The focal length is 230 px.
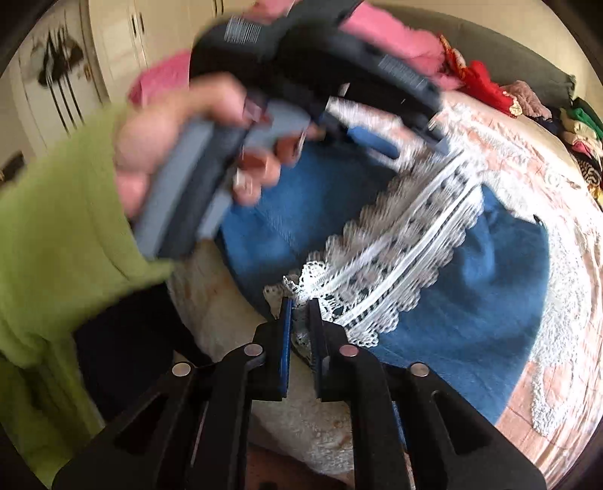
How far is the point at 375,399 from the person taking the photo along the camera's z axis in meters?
0.049

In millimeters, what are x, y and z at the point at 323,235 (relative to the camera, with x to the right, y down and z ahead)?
(18, -10, 173)

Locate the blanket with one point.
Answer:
(557,339)

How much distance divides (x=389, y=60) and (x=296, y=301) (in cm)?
14.2

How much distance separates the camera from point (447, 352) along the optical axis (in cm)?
11.7

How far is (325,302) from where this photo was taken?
13.9 cm

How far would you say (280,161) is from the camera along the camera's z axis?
0.122m

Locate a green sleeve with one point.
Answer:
(60, 234)

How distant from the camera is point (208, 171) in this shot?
9.9cm

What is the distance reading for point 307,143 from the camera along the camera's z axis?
213 millimetres

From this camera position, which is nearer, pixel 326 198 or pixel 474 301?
pixel 474 301

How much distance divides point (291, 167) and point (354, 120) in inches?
7.77

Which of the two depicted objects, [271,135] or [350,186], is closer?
[271,135]

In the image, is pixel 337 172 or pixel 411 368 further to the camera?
pixel 337 172

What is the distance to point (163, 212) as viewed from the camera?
0.094 meters

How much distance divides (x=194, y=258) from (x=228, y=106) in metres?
0.157

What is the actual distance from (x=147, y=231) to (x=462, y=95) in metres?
1.088

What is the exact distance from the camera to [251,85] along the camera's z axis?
8.9 cm

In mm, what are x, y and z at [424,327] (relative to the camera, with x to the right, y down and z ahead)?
(80, 51, 126)
